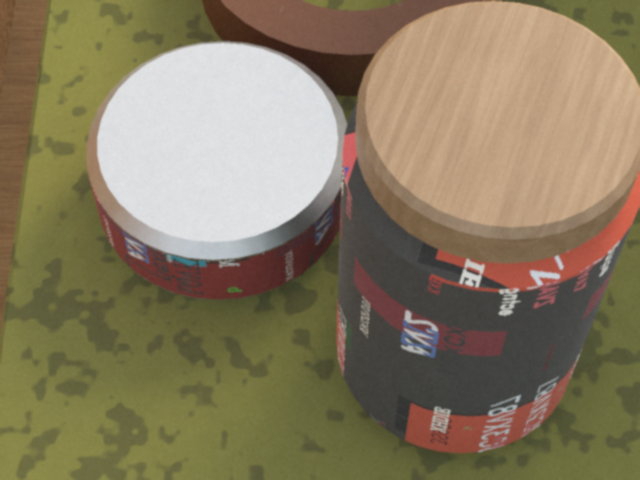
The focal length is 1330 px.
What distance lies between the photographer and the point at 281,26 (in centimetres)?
46.2

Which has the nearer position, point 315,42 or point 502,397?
point 502,397

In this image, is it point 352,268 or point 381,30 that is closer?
point 352,268

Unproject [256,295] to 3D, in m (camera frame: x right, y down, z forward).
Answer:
(-0.021, 0.018, 0.432)

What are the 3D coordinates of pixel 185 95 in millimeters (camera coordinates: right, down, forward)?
(-44, -47, 434)

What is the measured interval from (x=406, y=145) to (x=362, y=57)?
0.511ft

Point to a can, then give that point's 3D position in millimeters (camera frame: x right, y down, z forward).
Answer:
(218, 169), at (-32, -22, 419)

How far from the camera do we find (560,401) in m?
0.418

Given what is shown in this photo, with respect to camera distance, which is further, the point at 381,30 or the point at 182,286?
the point at 381,30

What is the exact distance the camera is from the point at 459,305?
322mm

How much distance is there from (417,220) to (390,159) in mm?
15

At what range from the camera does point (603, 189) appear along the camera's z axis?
30.2 cm

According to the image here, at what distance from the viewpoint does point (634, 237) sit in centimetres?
44.8

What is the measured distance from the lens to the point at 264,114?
43.0cm

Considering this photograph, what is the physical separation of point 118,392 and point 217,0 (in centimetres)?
14.6

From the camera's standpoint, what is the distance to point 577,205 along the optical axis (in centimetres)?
30.0

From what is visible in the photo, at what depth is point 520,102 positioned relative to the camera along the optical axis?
31.4cm

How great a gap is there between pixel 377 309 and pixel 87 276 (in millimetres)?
130
